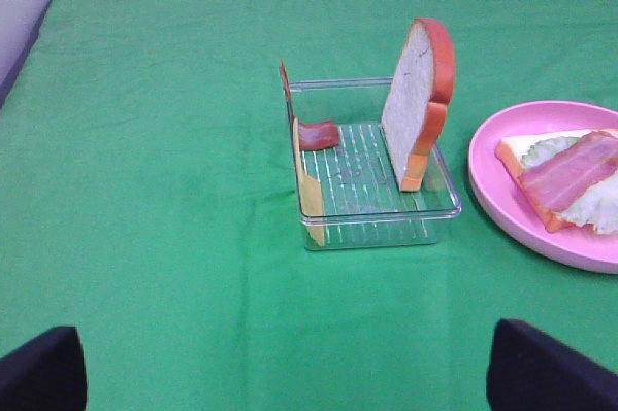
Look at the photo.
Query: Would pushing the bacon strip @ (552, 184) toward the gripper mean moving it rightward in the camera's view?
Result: No
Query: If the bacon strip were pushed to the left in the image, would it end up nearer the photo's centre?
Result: Yes
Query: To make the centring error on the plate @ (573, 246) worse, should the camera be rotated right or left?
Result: Left
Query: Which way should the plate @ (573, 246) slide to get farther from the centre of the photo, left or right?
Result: Right
